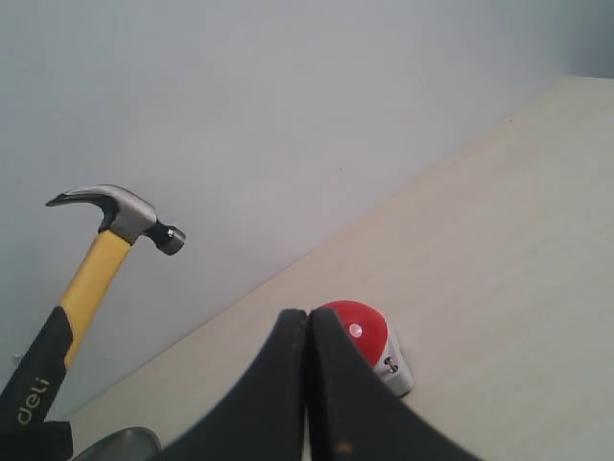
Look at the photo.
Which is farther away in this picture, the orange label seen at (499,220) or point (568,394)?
I'd need a view that shows the orange label, and this one doesn't.
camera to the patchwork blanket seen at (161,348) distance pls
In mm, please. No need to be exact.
The camera can't see the patchwork blanket from here.
In the actual world, point (197,338) is how far from point (449,380) (mm)? No need to be exact.
396 mm
Give the range difference of point (314,263) relative to the raised hammer seen at (101,260). In mm, please. No need to be exact.
265 mm
